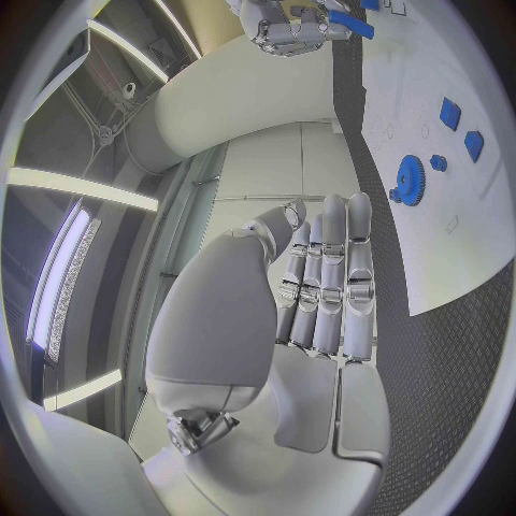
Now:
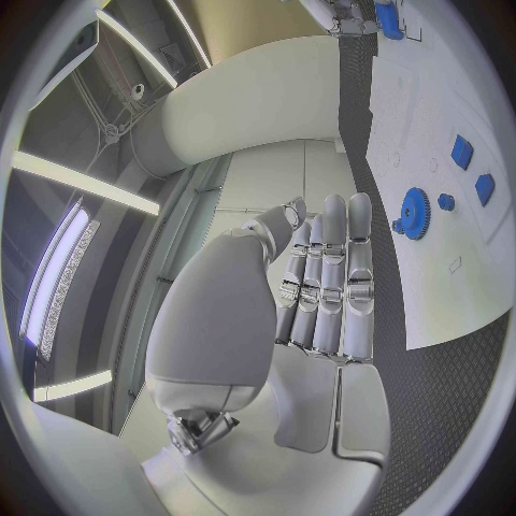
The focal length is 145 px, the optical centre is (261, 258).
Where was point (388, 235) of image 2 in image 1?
[386, 207]
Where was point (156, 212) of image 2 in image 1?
[155, 208]
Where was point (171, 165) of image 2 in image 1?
[167, 159]
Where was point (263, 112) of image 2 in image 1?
[257, 98]
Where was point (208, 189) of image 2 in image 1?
[205, 181]
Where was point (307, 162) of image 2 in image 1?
[304, 146]
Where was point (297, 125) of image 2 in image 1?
[292, 108]
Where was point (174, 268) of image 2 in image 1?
[177, 262]
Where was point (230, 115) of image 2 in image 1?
[224, 104]
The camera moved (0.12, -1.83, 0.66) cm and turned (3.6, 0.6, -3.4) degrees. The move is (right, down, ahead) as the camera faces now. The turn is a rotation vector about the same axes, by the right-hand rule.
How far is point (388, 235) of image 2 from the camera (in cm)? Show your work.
Same point in image 1: (386, 207)
Lens distortion: too large to triangulate
Depth ≈ 23.1 cm
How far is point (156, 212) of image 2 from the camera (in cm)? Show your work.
Same point in image 1: (155, 208)
Lens distortion: too large to triangulate
Depth ≈ 119.9 cm
